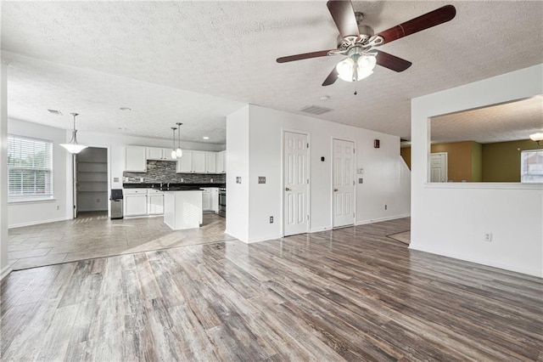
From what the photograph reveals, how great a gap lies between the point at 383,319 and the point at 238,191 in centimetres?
323

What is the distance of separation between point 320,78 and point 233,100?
1.61 metres

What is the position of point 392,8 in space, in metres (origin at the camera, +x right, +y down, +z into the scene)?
(0.99, -1.41, 1.92)

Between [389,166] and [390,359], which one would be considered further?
[389,166]

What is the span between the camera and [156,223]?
632 cm

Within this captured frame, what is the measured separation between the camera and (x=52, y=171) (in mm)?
6363

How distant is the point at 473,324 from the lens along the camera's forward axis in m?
1.87

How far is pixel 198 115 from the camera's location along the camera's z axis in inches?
203

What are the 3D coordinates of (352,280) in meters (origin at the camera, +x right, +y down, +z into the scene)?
(0.93, 1.15, 2.68)

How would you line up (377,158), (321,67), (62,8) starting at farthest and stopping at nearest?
(377,158)
(321,67)
(62,8)

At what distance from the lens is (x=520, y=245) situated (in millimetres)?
2990

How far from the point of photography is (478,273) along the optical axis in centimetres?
293

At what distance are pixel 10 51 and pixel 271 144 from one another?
3.62 m

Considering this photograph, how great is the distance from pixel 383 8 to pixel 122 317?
3349mm

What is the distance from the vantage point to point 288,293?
238 centimetres

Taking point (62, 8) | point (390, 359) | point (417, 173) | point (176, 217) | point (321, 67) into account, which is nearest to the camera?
point (390, 359)

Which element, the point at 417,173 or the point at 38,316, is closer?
the point at 38,316

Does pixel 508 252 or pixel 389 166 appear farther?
pixel 389 166

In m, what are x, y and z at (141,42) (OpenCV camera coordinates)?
(-1.33, -1.41, 2.37)

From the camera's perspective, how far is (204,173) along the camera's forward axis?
29.2 feet

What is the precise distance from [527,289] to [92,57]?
541 centimetres

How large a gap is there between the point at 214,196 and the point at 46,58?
20.3 ft

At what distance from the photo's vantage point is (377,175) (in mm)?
6559
